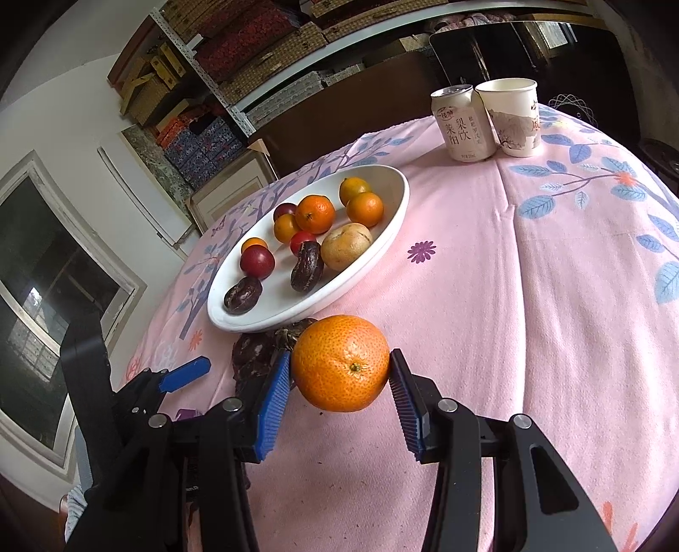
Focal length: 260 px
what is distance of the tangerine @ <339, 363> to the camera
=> The depth of the tangerine @ <339, 363> is 0.106 m.
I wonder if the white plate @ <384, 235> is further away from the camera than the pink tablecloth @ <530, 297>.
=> yep
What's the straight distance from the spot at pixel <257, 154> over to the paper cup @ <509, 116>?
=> As the crow flies, the spot at pixel <257, 154> to the paper cup @ <509, 116> is 1.133 m.
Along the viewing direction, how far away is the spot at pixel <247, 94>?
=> The spot at pixel <247, 94> sits 0.878 m from the camera.
